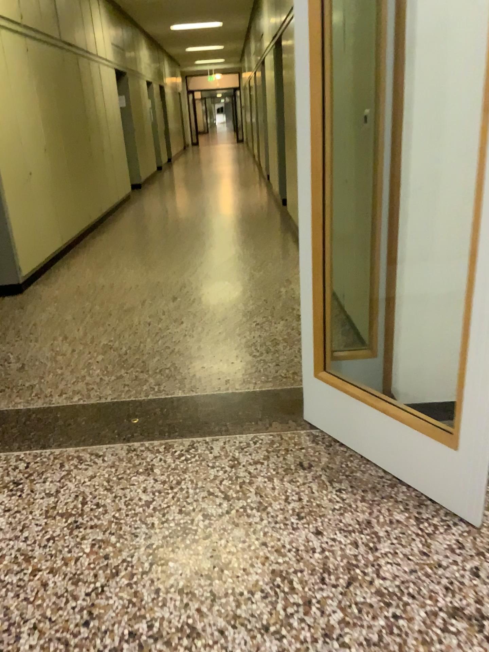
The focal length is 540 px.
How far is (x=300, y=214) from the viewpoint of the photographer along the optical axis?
2.19 meters

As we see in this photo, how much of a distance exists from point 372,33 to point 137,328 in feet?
7.70

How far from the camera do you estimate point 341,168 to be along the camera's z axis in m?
3.22

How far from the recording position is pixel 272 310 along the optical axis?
13.2 ft

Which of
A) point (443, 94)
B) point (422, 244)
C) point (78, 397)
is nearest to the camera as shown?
point (443, 94)

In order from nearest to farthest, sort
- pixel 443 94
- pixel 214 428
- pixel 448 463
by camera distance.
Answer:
pixel 448 463 → pixel 443 94 → pixel 214 428

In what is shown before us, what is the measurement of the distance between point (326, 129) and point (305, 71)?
29 centimetres

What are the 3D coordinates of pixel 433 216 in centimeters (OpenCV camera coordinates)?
(77, -42, 221)

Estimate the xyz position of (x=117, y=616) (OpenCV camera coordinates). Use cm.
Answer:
(-38, 89, 163)

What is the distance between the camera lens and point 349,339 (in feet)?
10.3

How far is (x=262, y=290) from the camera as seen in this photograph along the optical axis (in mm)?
4488

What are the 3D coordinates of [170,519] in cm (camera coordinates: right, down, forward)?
(-27, 74, 201)

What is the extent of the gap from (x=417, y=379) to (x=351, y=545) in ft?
2.85

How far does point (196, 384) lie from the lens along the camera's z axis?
2996 millimetres

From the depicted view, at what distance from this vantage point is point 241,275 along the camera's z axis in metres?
4.90

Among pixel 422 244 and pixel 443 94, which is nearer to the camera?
pixel 443 94

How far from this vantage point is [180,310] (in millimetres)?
4164

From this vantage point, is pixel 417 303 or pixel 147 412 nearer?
pixel 417 303

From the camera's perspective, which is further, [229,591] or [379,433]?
[379,433]

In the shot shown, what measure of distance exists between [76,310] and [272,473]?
2.64m

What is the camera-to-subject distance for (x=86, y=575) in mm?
1783

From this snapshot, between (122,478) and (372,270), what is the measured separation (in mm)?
1400

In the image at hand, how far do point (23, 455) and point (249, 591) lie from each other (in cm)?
129
